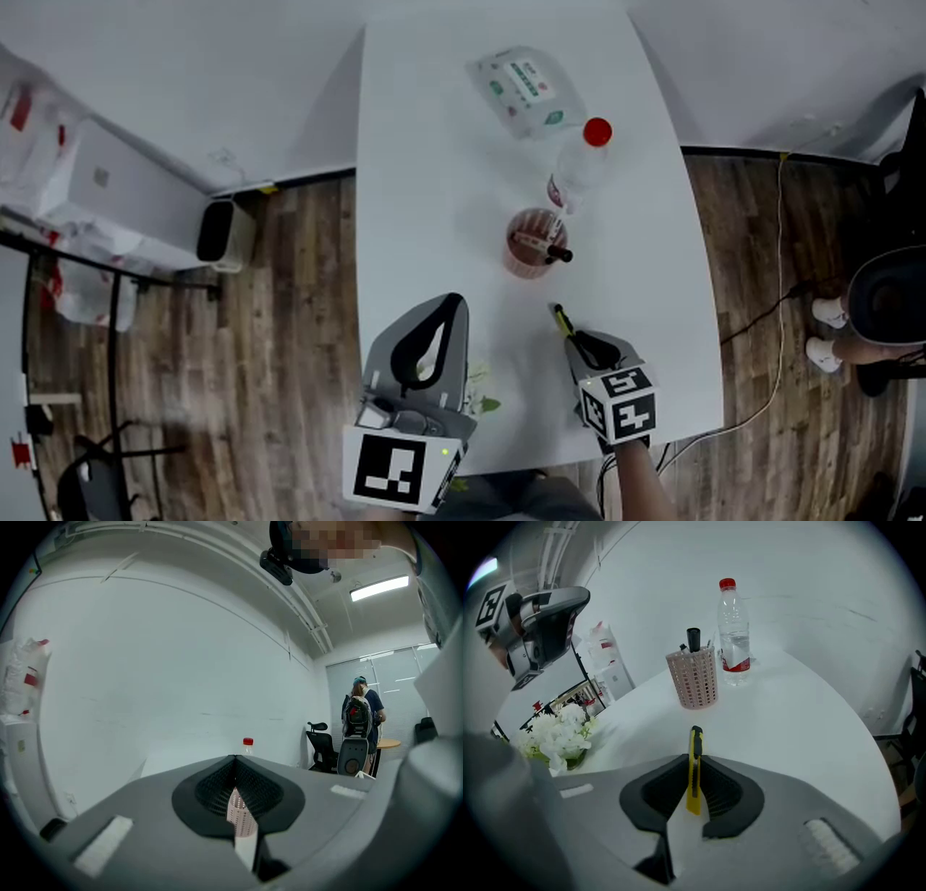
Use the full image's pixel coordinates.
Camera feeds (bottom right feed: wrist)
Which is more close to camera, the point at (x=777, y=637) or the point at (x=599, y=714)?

The point at (x=599, y=714).

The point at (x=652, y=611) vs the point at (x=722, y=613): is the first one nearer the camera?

No.

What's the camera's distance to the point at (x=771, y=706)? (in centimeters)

16.9 cm.

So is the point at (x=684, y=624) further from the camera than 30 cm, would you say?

Yes.

